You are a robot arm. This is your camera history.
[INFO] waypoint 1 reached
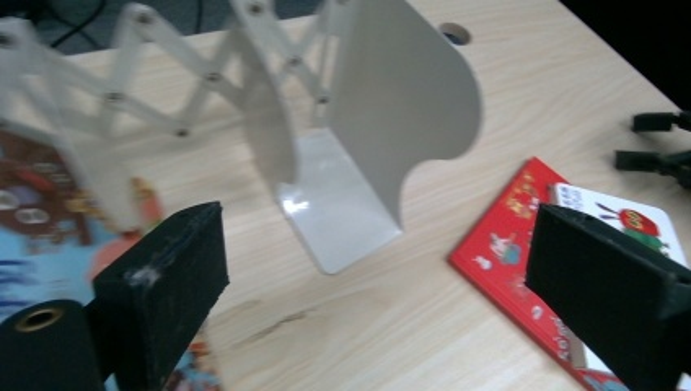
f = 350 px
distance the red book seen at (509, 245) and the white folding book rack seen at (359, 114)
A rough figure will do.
The white folding book rack seen at (359, 114) lies at a distance from the red book seen at (509, 245) of about 18 cm.
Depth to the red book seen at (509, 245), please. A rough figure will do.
From the viewpoint of this photo, the red book seen at (509, 245) is 33 cm away.
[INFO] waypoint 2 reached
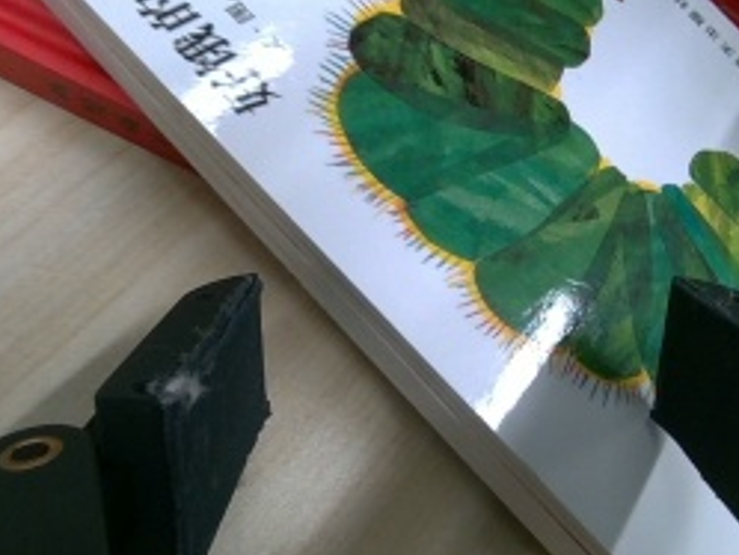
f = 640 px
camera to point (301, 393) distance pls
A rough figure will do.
As far as I can tell, point (301, 393) is 11 cm from the camera.
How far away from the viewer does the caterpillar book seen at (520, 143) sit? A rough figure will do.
Measured from the camera, the caterpillar book seen at (520, 143) is 10 cm away.
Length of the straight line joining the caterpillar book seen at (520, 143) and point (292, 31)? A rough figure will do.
The distance from the caterpillar book seen at (520, 143) to point (292, 31) is 4 cm.
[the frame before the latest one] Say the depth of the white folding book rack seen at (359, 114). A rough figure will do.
From the lens, the white folding book rack seen at (359, 114) is about 31 cm away.
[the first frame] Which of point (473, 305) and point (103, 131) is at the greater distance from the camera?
Looking at point (473, 305) and point (103, 131), the one further back is point (473, 305).
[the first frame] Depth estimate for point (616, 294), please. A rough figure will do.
Along the camera's viewing axis, point (616, 294) is 7 cm out.
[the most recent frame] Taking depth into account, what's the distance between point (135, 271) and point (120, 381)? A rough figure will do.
Taking depth into account, point (135, 271) and point (120, 381) are 5 cm apart.
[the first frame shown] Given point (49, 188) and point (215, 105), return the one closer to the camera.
In the depth comparison of point (49, 188) and point (215, 105), the closer one is point (49, 188).
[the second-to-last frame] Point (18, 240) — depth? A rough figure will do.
Seen from the camera, point (18, 240) lies at a depth of 18 cm.
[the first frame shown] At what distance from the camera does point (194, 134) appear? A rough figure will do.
Seen from the camera, point (194, 134) lies at a depth of 34 cm.
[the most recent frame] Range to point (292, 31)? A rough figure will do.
Along the camera's viewing axis, point (292, 31) is 10 cm out.
